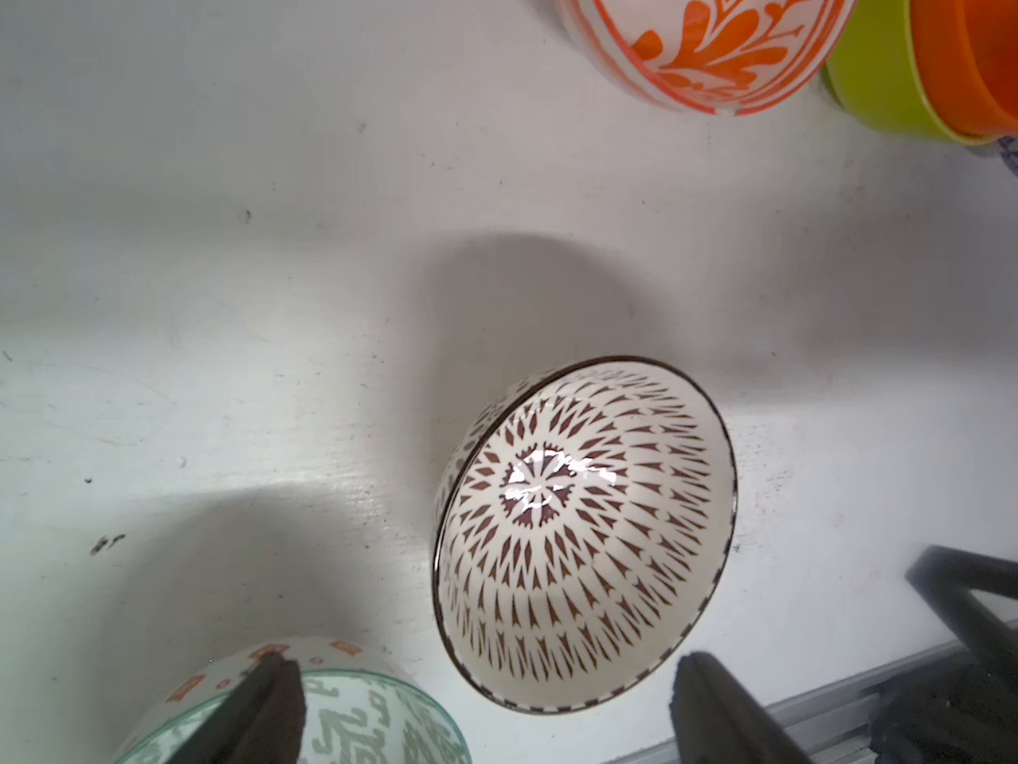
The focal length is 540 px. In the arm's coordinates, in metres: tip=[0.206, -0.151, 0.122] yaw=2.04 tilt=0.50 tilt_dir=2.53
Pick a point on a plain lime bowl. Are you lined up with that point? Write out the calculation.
Plain lime bowl: pixel (871, 68)
Where the gripper would land: (358, 451)
Gap right in the picture ≈ 0.205 m
Gap up in the picture ≈ 0.132 m
Picture right, in the arm's axes = (cos(yaw), sin(yaw)) = (cos(2.04), sin(2.04)) = (-0.452, 0.892)
Picture up, in the arm's axes = (-sin(yaw), cos(yaw)) = (-0.892, -0.452)
Move = gap right × picture right + gap up × picture up = 0.205 × (-0.452, 0.892) + 0.132 × (-0.892, -0.452) = (-0.210, 0.123) m
Goal = tip + move = (0.206, -0.151) + (-0.210, 0.123) = (-0.004, -0.028) m
Distance to move = √((-0.210)² + 0.123²) = 0.243 m
Lined up (within 0.02 m)? 0.243 ≥ 0.02, so no
